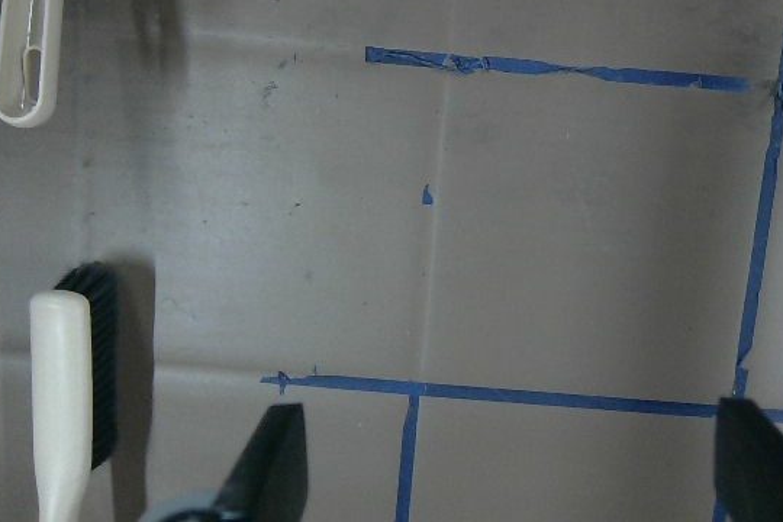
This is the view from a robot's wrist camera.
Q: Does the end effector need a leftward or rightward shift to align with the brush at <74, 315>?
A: left
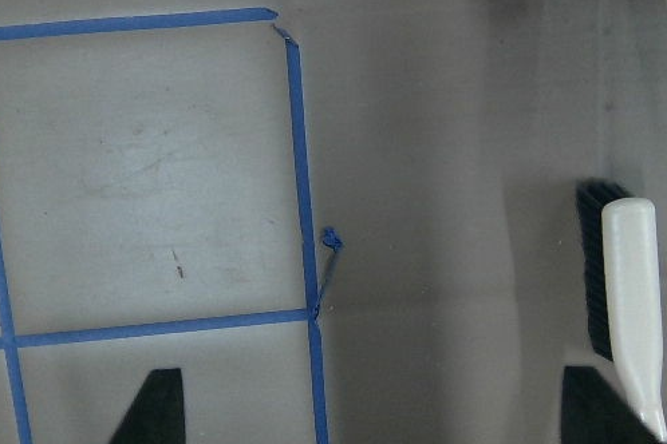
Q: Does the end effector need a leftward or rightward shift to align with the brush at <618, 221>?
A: right
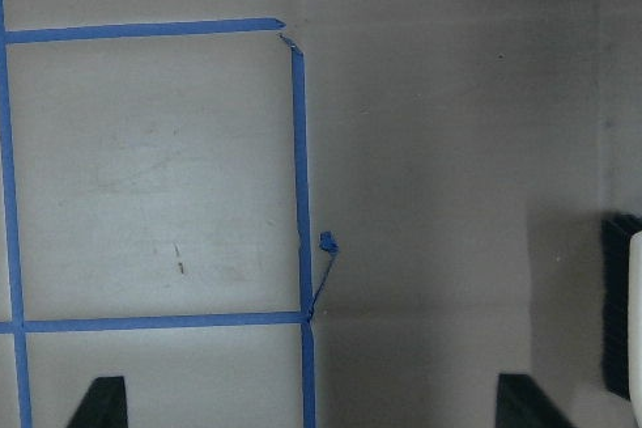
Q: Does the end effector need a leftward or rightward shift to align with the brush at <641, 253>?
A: right
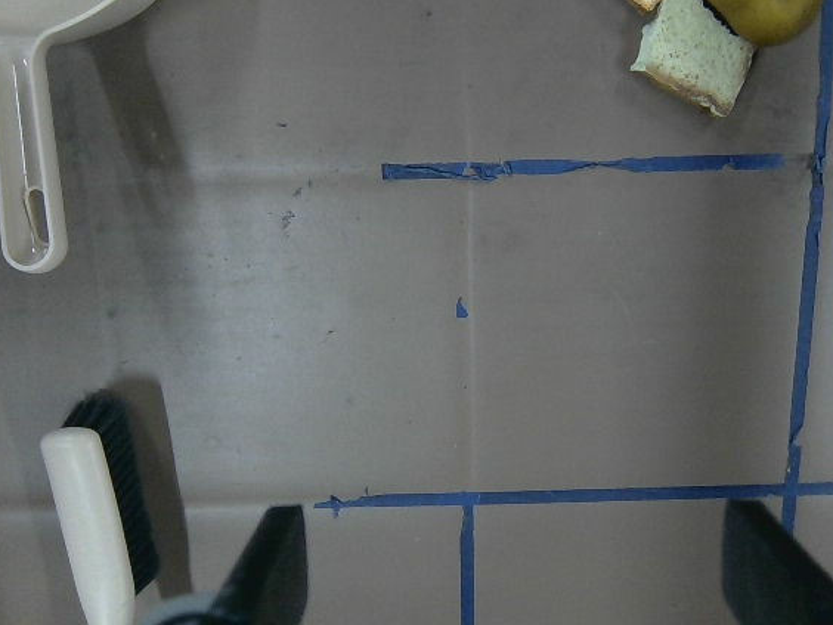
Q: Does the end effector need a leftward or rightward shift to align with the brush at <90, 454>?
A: left
